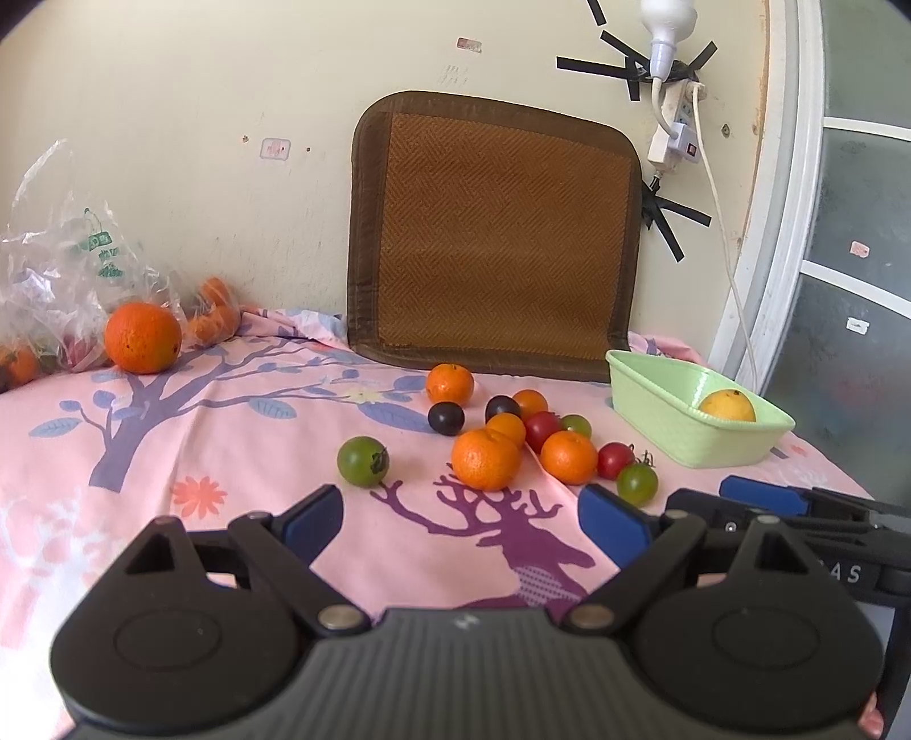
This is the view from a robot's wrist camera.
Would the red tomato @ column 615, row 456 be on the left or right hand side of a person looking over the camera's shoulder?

right

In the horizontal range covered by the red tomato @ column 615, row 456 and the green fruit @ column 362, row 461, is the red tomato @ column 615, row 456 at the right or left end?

right

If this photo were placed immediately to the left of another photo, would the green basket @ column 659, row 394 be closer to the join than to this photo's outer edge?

yes

